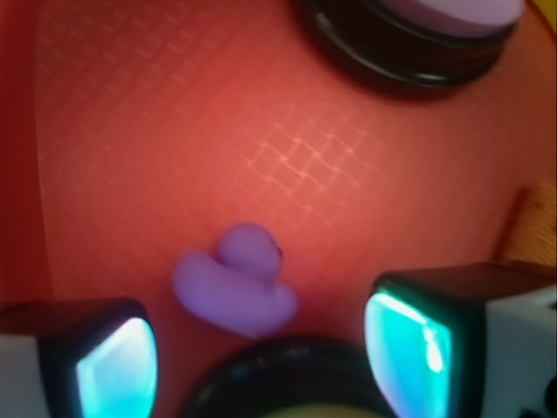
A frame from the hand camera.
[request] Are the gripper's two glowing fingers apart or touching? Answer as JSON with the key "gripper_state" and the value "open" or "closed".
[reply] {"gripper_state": "open"}
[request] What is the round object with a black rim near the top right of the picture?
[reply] It looks like a push button with a pale pinkish-purple top.
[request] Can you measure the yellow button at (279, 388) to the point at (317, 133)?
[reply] Roughly 8.9 cm.
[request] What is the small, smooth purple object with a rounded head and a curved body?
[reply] A small toy, probably a rubber duck
